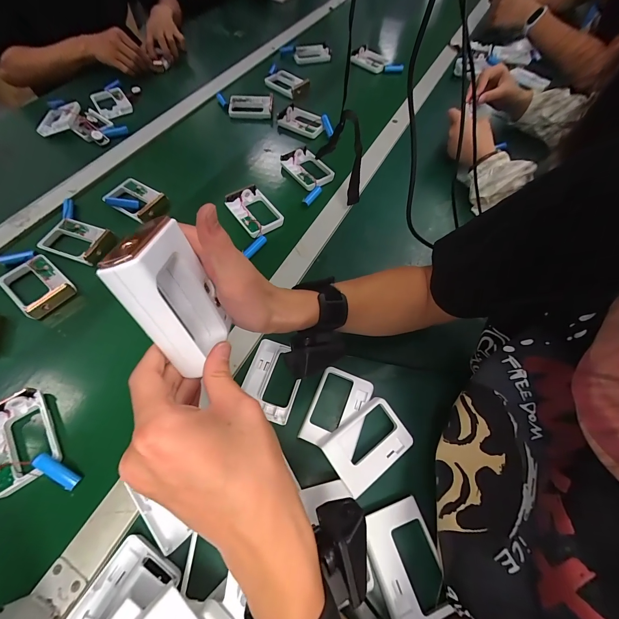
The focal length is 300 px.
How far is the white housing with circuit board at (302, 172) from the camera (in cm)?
58.3
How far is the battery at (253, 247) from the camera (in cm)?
49.0
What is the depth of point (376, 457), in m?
0.33
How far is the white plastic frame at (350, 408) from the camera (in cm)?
35.7
